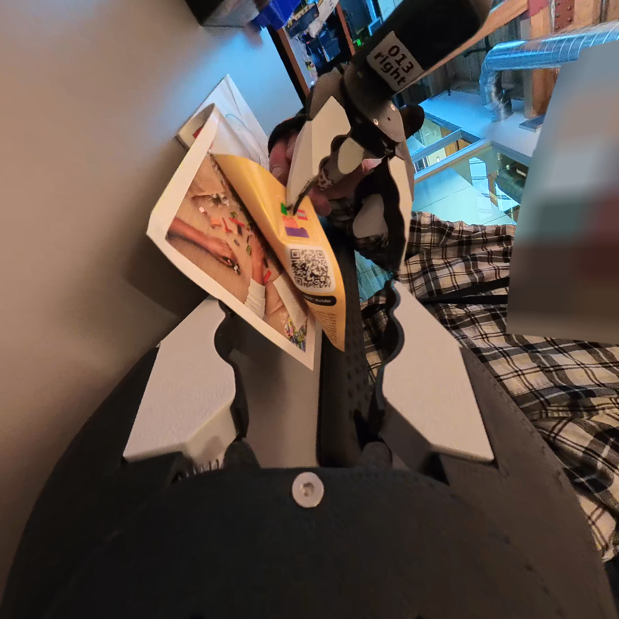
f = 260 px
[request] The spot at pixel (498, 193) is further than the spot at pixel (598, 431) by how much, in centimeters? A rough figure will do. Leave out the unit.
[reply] 380
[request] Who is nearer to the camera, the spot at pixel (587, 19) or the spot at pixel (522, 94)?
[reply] spot at pixel (587, 19)
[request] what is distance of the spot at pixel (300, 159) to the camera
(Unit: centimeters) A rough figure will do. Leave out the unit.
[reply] 17
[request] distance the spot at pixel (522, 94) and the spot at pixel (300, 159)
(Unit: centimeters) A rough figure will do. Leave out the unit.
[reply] 578
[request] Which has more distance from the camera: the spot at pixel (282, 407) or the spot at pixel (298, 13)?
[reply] spot at pixel (298, 13)
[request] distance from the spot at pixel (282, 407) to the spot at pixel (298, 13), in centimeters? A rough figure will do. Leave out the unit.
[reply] 213
